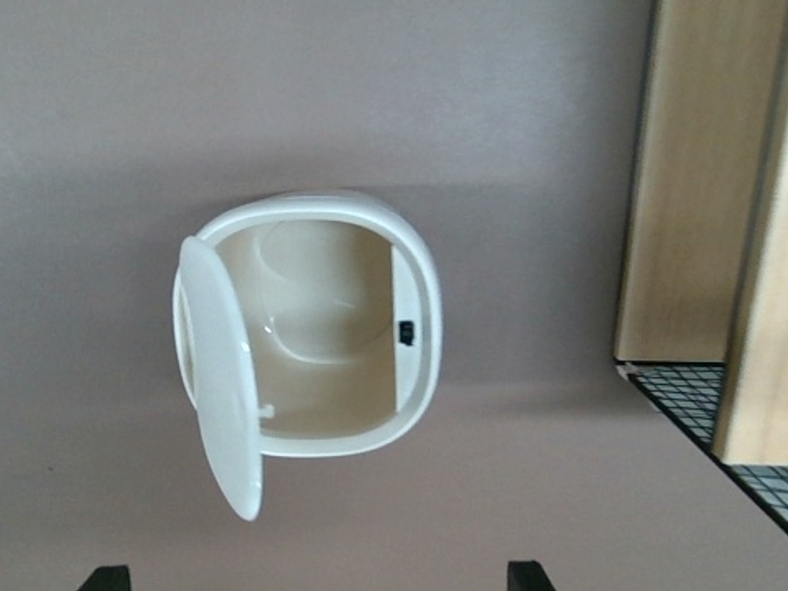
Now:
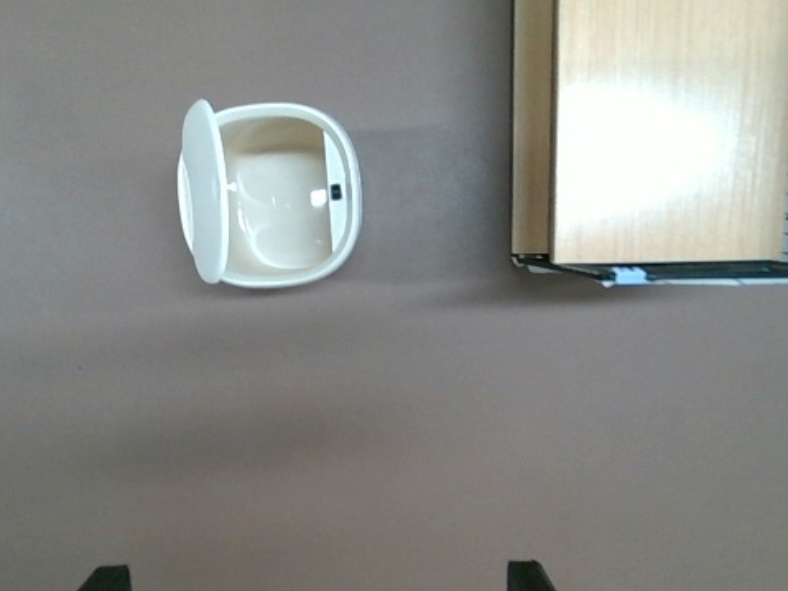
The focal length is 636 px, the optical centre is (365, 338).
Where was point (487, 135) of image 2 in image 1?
[598, 198]
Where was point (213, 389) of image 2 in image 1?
[222, 499]
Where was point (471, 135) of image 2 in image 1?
[575, 198]
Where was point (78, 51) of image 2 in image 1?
[29, 60]
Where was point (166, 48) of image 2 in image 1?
[154, 60]
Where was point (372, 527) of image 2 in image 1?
out of view
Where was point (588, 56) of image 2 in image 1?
out of view
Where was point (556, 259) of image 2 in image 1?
[729, 457]
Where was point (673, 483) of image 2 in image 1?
out of view
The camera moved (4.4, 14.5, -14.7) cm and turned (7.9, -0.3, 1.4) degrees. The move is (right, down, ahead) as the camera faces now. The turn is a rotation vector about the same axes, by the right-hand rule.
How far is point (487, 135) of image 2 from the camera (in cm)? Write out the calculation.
Match in image 1: (598, 198)
Lens distortion: small
With the camera's turn undone = (598, 198) rotated by (-7.9, 0.3, -1.4) degrees = (594, 282)
Disparity in y = 282 - 135 = 147 px
Pixels from centre = 282 - 338 = -56 px
Depth = (focal length * move down - pixels from centre * move ahead) / disparity = (636 * 14.5 - (-56) * (-14.7)) / 147 = (9222 - 823.2) / 147 = 8398.8 / 147 = 57.1 cm
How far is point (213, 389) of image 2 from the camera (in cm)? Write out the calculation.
Match in image 1: (222, 499)
Lens distortion: small
With the camera's turn undone = (222, 499) rotated by (-7.9, 0.3, -1.4) degrees = (224, 600)
Disparity in y = 600 - 389 = 211 px
Pixels from centre = 600 - 338 = 262 px
Depth = (focal length * move down - pixels from centre * move ahead) / disparity = (636 * 14.5 - 262 * (-14.7)) / 211 = (9222 - (-3851.4)) / 211 = 13073.4 / 211 = 62.0 cm
